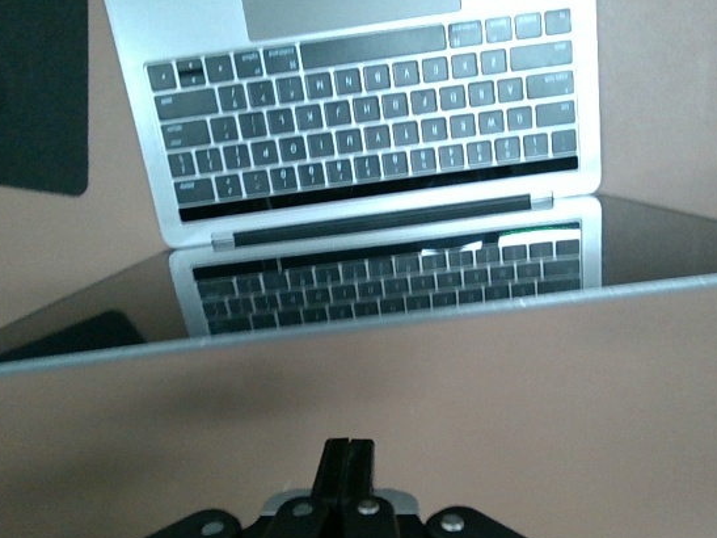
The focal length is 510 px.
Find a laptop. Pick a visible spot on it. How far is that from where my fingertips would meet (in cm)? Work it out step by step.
Where the fingertips would meet: at (351, 469), depth ≈ 16.4 cm
Laptop: at (319, 97), depth ≈ 32.6 cm
Forward = object depth − fingertip depth = 32.6 − 16.4 = 16.2 cm
Right of the fingertips ≈ -3.1 cm
Down from the fingertips ≈ -17.8 cm
Straight-line distance = √(forward² + right² + down²) = √(16.2² + (-3.1)² + (-17.8)²) = 24.3 cm
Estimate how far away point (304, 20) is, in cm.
31.5
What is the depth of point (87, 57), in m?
0.33
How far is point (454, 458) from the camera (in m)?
0.40
